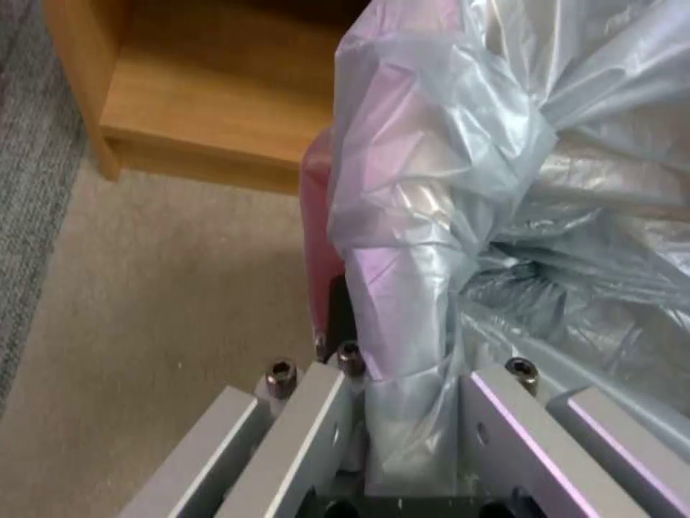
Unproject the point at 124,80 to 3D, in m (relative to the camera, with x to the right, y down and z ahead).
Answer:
(-0.244, -0.148, 0.390)

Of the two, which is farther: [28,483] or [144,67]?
[144,67]

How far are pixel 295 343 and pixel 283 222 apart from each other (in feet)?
0.40

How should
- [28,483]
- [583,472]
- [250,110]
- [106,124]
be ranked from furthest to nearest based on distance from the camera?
[250,110], [106,124], [28,483], [583,472]

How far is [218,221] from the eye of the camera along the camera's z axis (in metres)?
0.44

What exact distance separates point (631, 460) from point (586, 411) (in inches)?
0.44

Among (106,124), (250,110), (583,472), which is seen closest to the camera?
(583,472)

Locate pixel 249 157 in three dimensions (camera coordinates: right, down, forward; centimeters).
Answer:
(-11.0, -8.7, 40.8)

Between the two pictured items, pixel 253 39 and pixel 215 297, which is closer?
pixel 215 297

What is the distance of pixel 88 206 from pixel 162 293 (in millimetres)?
116

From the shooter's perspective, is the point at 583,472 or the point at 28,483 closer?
the point at 583,472

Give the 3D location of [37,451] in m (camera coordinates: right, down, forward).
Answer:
(-0.274, 0.128, 0.313)

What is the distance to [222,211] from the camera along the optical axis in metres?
0.45

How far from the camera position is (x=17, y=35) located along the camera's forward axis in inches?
17.69

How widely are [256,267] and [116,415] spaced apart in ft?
0.59

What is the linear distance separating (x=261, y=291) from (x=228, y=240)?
0.06 m

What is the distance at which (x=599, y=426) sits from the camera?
75 mm

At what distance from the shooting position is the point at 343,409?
0.09 m

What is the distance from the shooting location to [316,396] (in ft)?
0.28

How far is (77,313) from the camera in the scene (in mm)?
361

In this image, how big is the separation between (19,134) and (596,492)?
0.56 metres

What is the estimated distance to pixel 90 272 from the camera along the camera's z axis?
37.8 centimetres

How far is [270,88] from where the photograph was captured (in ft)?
1.46
